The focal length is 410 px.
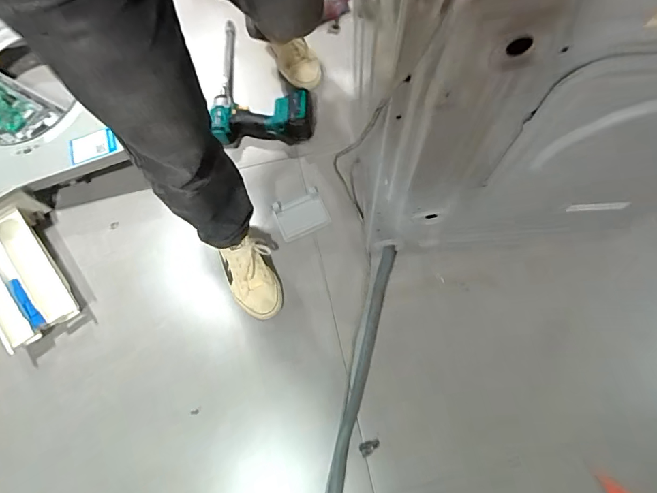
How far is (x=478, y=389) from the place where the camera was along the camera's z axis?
0.89 m

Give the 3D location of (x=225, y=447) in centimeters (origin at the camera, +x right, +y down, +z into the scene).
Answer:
(-20.8, 40.8, 83.3)

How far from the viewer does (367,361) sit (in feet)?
2.82

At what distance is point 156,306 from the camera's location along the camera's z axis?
0.94m

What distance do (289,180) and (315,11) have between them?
0.42 meters

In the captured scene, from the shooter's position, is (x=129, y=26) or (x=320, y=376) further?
(x=320, y=376)

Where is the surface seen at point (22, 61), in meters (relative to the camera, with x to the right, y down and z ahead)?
(-0.829, -0.502, 1.113)

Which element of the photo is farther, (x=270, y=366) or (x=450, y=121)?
(x=270, y=366)

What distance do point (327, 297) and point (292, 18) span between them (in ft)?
1.83

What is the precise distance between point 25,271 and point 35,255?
0.04 m

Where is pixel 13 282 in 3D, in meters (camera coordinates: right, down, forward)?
(-0.685, 0.079, 0.891)

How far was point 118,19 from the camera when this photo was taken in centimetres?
41.8

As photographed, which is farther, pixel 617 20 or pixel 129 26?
pixel 129 26

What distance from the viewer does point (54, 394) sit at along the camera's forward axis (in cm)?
88.3

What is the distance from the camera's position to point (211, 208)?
72.6cm

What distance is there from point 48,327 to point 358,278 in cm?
69.3

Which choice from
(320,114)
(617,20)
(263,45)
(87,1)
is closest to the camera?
(617,20)

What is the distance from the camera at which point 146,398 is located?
878mm

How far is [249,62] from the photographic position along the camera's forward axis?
1.18 meters

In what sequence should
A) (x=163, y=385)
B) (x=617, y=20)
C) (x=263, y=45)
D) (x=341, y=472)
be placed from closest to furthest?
(x=617, y=20), (x=341, y=472), (x=163, y=385), (x=263, y=45)

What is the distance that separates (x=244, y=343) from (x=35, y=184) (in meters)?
0.62

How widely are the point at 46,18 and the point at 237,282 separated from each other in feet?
1.93

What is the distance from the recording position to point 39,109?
3.418ft
